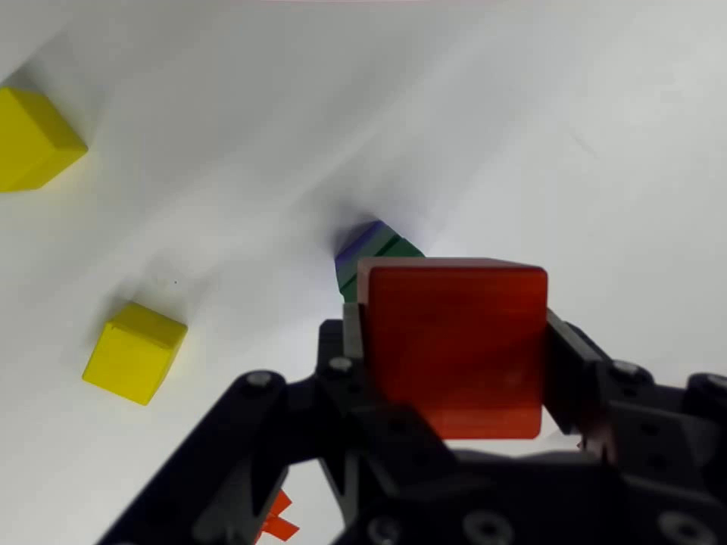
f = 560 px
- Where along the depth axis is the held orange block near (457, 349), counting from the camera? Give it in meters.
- Maybe 0.156 metres.
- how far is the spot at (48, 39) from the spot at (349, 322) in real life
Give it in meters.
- ~0.349 metres
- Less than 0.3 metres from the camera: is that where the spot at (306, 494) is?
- no
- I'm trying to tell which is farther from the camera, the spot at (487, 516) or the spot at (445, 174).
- The more distant is the spot at (445, 174).
